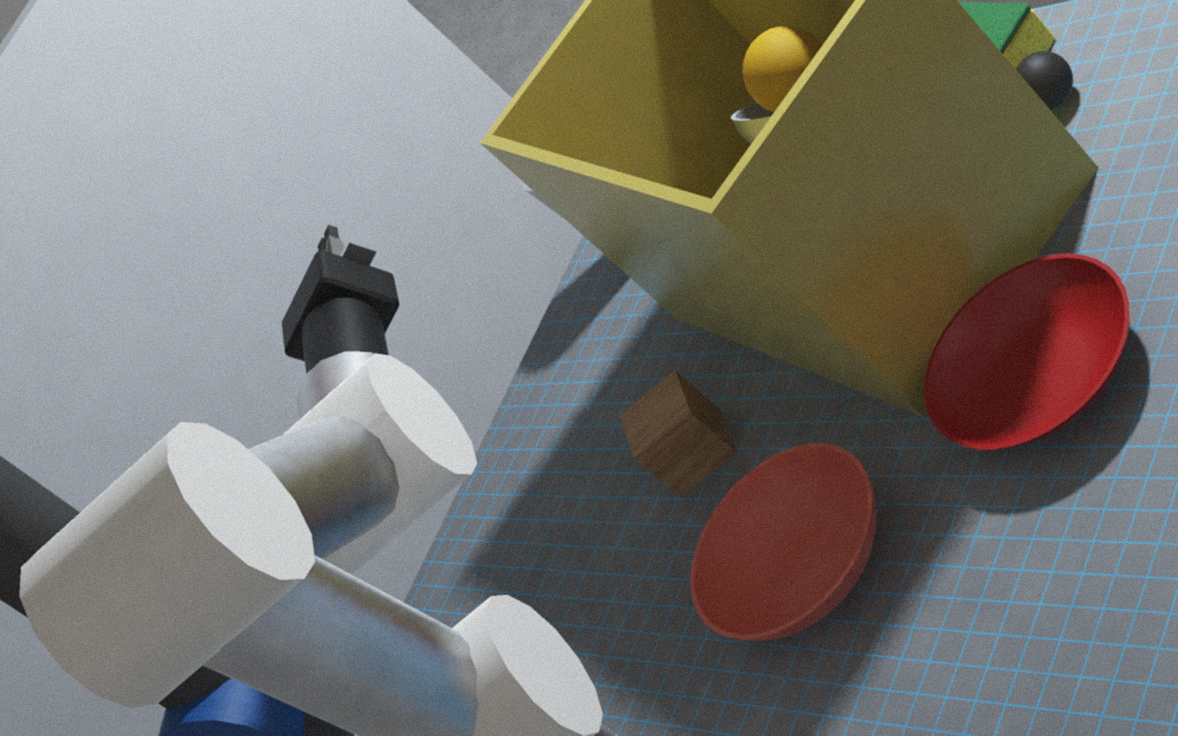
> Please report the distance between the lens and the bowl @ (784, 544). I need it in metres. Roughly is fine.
1.2 m
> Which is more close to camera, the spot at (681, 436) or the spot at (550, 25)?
the spot at (681, 436)
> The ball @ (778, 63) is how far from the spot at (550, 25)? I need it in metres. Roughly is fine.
2.3 m
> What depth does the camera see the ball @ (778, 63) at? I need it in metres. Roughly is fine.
1.2 m
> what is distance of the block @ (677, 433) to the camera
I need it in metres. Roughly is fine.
1.3 m
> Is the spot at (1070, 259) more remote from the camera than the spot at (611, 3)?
no
